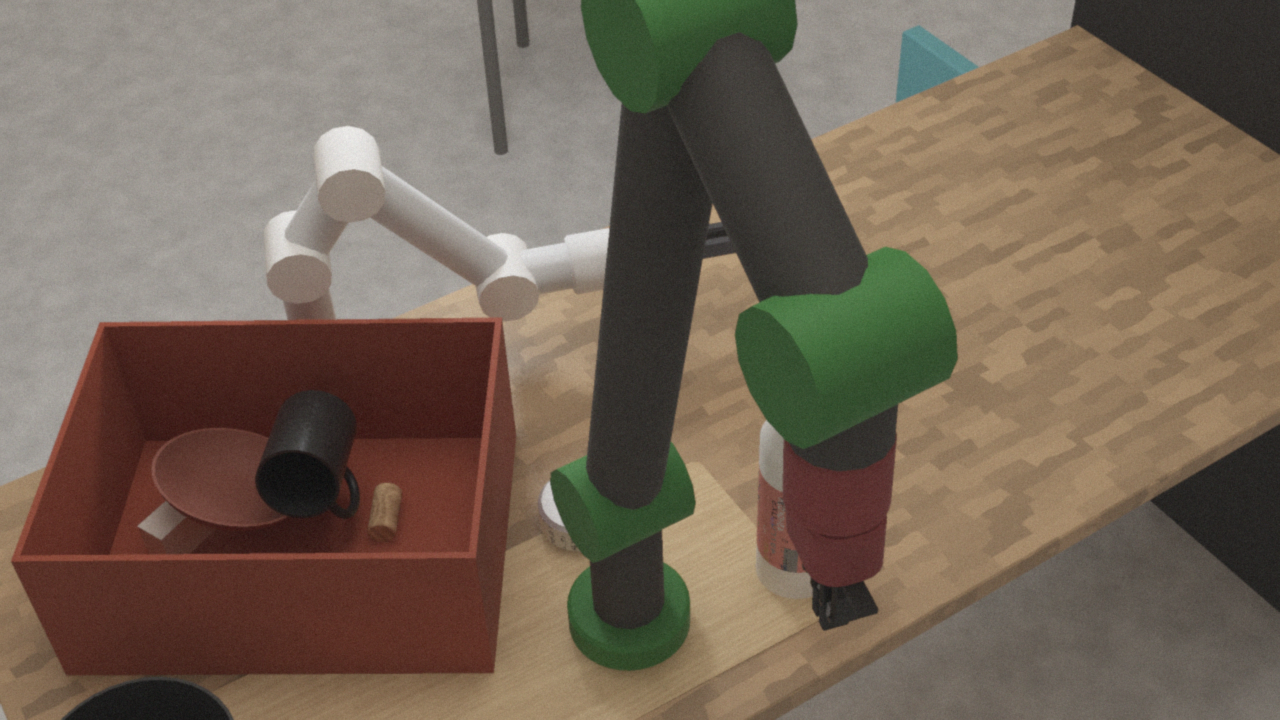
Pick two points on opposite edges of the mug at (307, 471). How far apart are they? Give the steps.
True size ~ 12.4 cm
Edge pixels: (307, 390), (307, 517)
Size in the image = 517 - 390 = 127 px
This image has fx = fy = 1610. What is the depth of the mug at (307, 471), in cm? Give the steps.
Depth = focal length * true size / size in the image = 1610 * 12.4 / 127 = 157.2 cm
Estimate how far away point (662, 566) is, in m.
1.452
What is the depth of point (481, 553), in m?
1.404
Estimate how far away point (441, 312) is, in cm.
184.0
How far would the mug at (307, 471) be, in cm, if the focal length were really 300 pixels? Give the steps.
Depth = focal length * true size / size in the image = 300 * 12.4 / 127 = 29.3 cm
